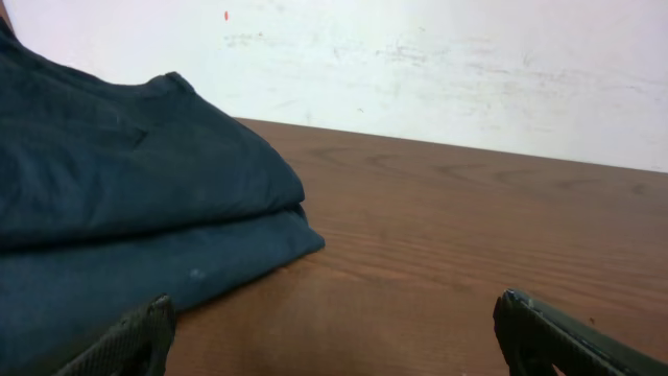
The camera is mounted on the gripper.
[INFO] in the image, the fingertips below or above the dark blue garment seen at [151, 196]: below
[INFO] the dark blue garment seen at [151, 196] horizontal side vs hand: left
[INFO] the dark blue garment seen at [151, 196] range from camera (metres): 0.221
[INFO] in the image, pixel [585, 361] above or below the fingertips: below
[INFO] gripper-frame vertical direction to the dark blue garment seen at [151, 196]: down
